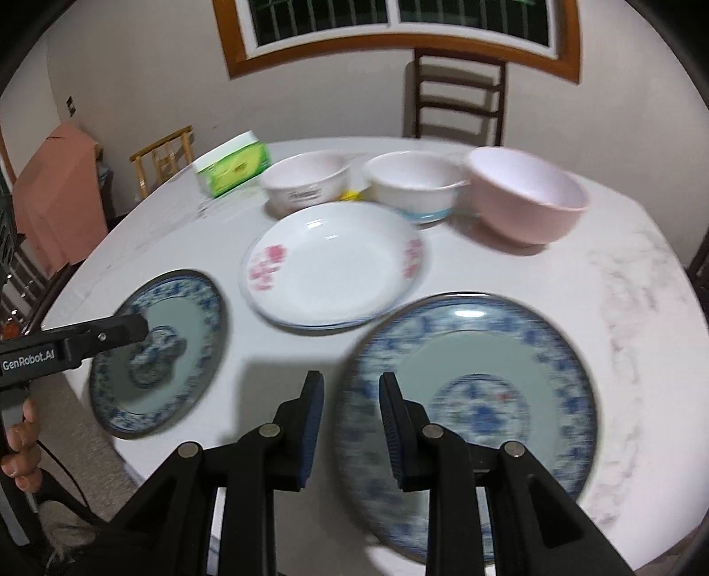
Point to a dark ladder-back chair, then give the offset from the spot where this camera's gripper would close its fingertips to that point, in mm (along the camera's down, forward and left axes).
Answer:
[458,97], offset (-859, 645, -428)

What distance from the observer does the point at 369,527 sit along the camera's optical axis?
113 millimetres

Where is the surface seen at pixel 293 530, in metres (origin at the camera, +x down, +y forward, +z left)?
(0.146, 0.130, 0.037)

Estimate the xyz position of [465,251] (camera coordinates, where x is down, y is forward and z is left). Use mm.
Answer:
(-58, 268, -122)

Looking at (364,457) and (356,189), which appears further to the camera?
(356,189)

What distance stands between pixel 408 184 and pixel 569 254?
0.231 meters

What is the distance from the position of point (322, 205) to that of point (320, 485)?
272 mm

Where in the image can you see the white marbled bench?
(621, 275)

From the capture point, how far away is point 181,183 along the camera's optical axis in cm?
55.4

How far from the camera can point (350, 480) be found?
0.440 feet

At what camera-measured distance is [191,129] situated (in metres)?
1.063

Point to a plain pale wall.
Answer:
(132, 89)

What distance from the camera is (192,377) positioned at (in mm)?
199

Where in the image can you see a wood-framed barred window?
(399, 26)

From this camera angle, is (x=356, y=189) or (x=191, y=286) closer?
(x=191, y=286)

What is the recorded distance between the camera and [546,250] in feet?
0.849

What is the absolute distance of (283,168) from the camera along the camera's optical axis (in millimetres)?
337

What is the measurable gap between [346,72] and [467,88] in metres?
0.484

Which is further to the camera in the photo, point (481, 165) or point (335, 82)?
point (335, 82)

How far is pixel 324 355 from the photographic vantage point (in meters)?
0.212

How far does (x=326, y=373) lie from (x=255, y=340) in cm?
7.2
